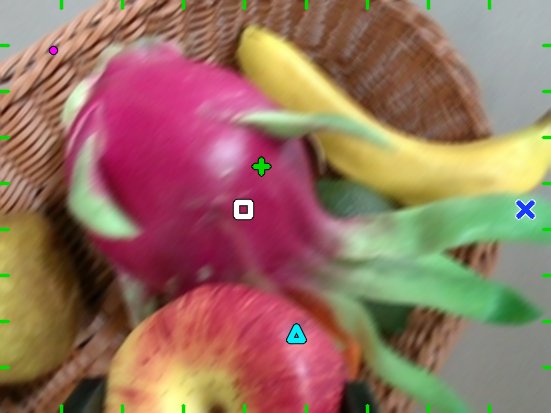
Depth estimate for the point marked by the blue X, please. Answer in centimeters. 25.8
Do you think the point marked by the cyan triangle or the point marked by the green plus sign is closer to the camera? point marked by the cyan triangle
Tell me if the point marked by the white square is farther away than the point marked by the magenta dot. nope
